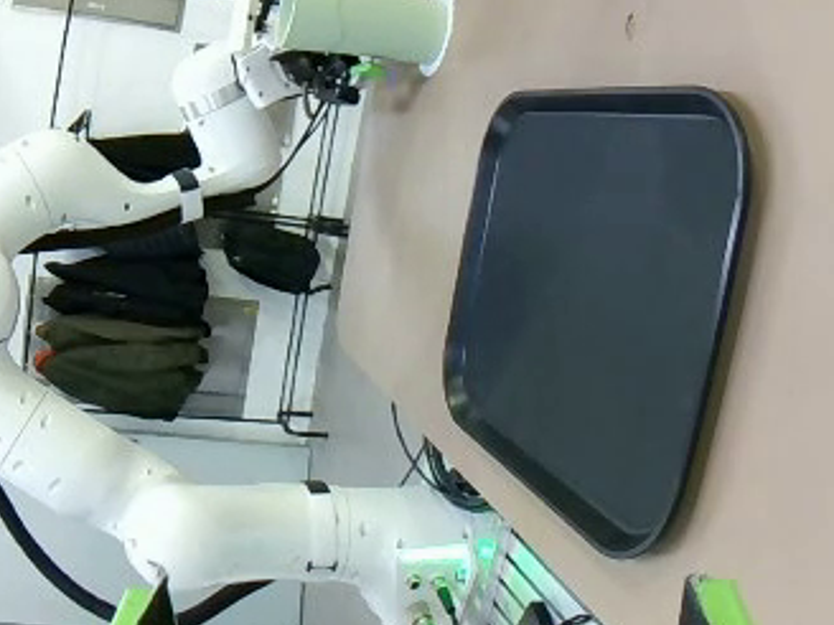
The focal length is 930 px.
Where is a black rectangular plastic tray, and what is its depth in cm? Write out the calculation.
Pixel: (608, 212)
Endpoints: (553, 506), (632, 89)
Apparent size = √((632 − 553)² + (506 − 89)²) = 424 px
Real size ≈ 26.5 cm
Depth = focal length × real size ÷ apparent size = 930 × 26.5 ÷ 424 = 58.1 cm
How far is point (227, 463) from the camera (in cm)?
451.6
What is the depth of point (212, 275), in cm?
436.0
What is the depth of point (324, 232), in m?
4.436
